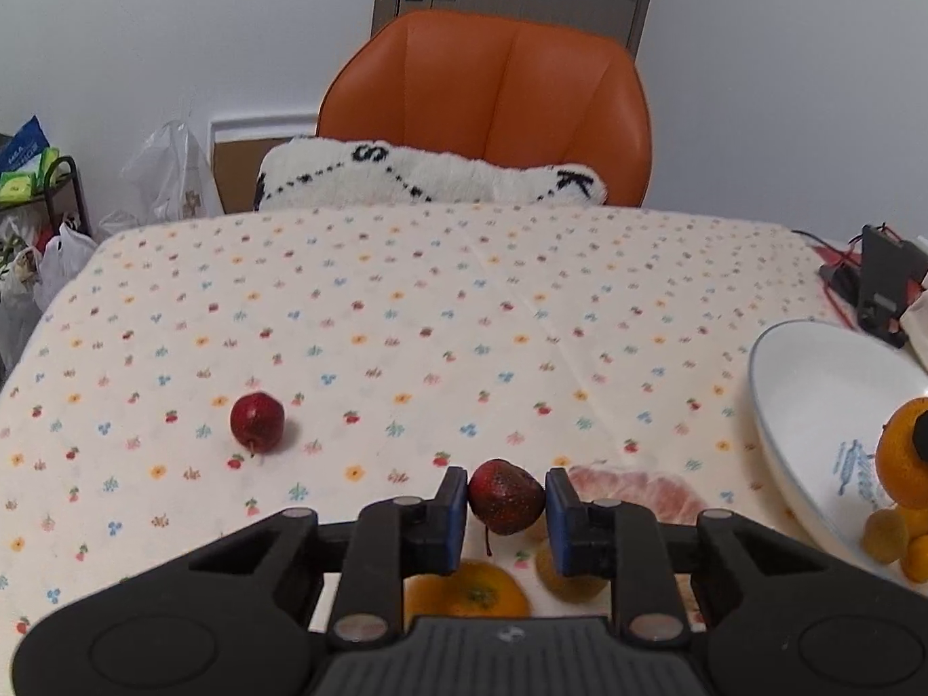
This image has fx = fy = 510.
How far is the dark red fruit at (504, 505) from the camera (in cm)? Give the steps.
True size ≈ 2.3 cm
Opposite edges: (477, 467), (522, 531)
Apparent size = sqrt((522 - 477)^2 + (531 - 467)^2) = 78 px
Depth = focal length * true size / apparent size = 510 * 2.3 / 78 = 15.0 cm
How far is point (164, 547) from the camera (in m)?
0.150
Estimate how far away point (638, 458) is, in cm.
22.8
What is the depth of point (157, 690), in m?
0.038
